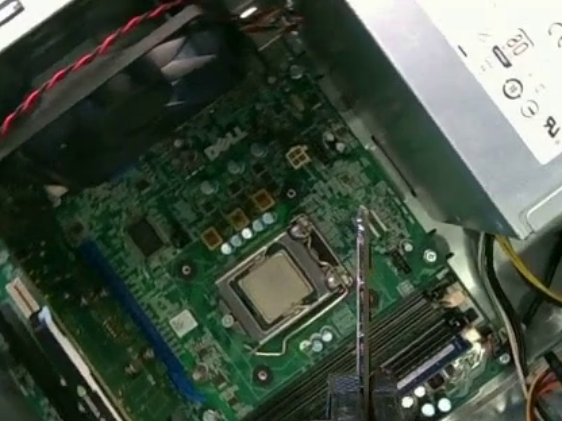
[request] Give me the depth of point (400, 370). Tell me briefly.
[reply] About 11.7 inches from the camera.
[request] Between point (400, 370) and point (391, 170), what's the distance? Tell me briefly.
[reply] Estimated: 4.5 inches.
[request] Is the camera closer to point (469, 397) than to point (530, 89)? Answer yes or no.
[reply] No.
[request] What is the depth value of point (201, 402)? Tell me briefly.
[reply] About 12.5 inches.
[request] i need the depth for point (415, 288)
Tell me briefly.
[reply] Maybe 12.0 inches.
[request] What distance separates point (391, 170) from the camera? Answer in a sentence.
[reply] It's roughly 12.2 inches from the lens.
